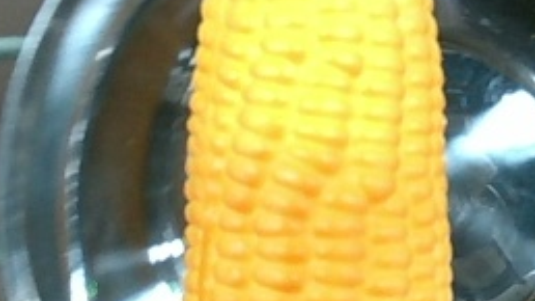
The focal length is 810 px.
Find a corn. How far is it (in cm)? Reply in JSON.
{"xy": [316, 185], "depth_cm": 10.6}
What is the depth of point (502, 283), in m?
0.29
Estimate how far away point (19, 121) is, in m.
0.23
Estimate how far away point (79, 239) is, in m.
0.24
